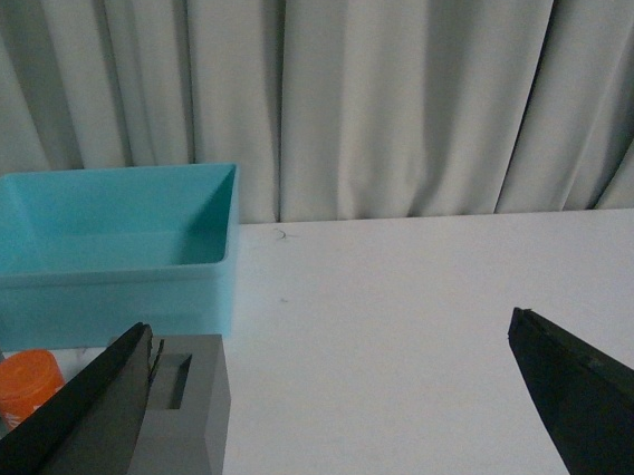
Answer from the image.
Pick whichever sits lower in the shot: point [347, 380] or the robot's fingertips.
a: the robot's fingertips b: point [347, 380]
b

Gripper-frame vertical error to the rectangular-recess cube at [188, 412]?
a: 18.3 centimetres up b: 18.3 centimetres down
b

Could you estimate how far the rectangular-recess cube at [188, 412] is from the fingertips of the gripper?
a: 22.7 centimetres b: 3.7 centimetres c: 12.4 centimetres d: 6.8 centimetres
a

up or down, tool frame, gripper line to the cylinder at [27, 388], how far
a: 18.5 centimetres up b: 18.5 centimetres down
b

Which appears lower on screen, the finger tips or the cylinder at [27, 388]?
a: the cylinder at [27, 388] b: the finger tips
a

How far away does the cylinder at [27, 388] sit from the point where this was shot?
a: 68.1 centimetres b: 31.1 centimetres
b

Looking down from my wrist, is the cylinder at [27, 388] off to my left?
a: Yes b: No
a

